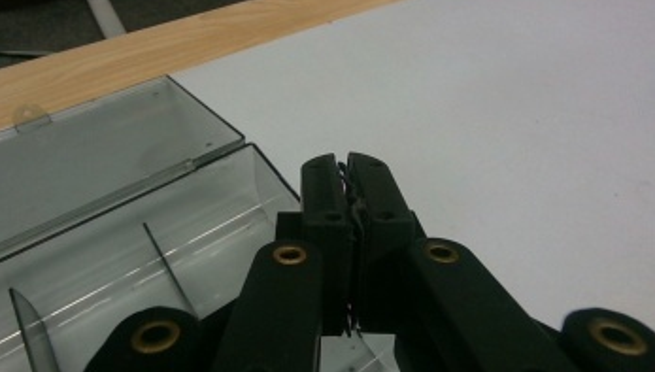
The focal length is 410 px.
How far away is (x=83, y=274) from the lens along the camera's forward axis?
0.645 feet

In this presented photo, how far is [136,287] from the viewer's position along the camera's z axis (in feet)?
0.645

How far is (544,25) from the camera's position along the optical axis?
0.377m

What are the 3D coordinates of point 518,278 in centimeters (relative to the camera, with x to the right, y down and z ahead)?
(10.0, 4.8, 22.2)

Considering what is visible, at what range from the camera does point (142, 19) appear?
138.2cm

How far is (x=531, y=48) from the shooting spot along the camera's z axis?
13.91 inches

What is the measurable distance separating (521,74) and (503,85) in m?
0.025

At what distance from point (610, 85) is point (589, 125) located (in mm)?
59

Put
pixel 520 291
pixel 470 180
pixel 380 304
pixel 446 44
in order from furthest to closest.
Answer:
1. pixel 446 44
2. pixel 470 180
3. pixel 520 291
4. pixel 380 304

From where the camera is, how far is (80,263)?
19.9 centimetres

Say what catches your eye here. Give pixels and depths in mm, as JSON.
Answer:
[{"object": "box", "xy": [91, 261], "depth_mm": 201}]

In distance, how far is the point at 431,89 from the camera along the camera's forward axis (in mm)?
309

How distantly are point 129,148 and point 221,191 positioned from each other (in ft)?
0.234

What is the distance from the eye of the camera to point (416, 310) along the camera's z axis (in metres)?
0.071

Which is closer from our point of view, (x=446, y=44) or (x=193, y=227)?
(x=193, y=227)

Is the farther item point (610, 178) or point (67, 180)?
point (610, 178)

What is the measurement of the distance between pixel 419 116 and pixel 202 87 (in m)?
0.155

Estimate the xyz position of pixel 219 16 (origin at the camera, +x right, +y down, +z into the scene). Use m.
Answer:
(-0.102, -0.160, 0.376)
